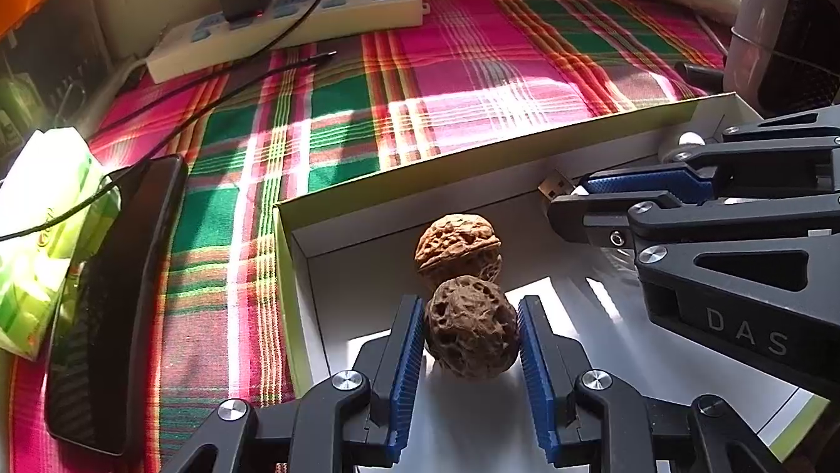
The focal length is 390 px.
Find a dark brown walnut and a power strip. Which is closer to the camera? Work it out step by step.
Dark brown walnut: at (471, 335), depth ≈ 10.2 cm
Power strip: at (381, 4), depth ≈ 26.9 cm
Depths: 10.2 < 26.9
Answer: dark brown walnut
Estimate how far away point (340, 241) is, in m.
0.148
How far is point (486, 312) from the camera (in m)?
0.106
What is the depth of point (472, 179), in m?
0.152
